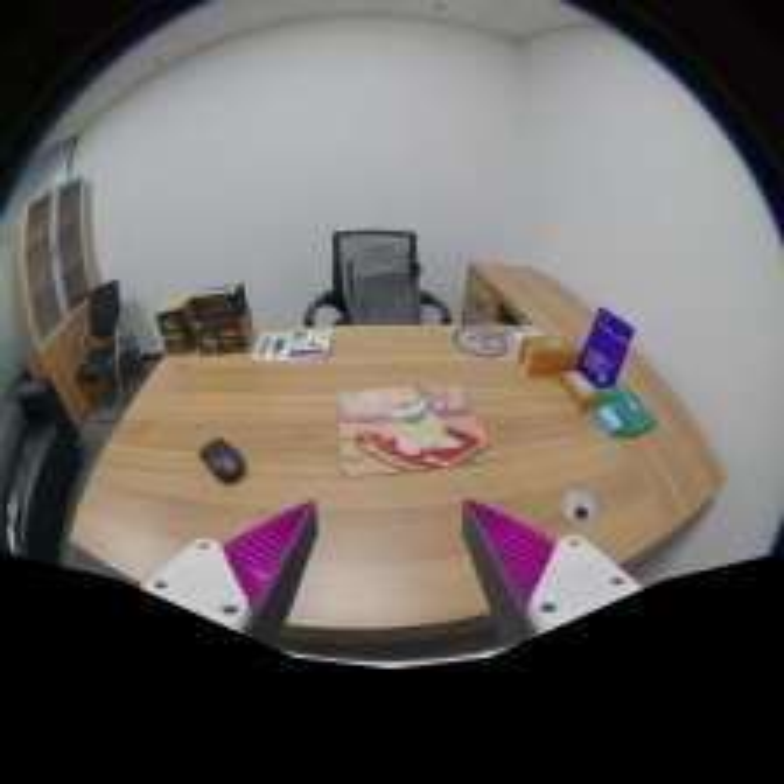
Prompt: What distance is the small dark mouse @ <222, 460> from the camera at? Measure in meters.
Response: Estimated at 0.432 meters.

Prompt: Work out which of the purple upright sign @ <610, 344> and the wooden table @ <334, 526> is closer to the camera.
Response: The wooden table, by the look of it.

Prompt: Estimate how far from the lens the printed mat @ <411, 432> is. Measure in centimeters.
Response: Roughly 54.3 centimeters.

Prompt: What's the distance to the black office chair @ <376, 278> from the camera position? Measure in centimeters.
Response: Looks like 132.1 centimeters.

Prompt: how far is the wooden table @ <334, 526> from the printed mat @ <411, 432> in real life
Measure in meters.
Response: Estimated: 0.220 meters.

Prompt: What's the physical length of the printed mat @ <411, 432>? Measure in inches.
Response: I'd guess 10.5 inches.

